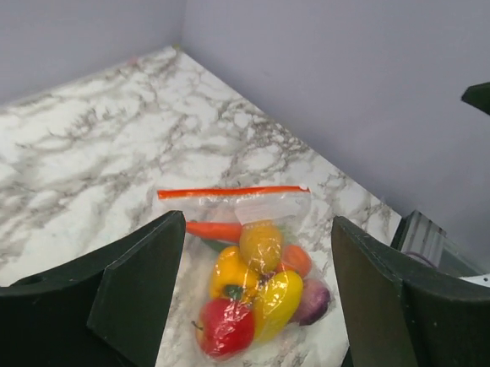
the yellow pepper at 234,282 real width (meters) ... 0.069
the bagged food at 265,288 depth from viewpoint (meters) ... 0.447
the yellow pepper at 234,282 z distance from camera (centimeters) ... 45.5
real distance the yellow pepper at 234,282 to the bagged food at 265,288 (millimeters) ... 44
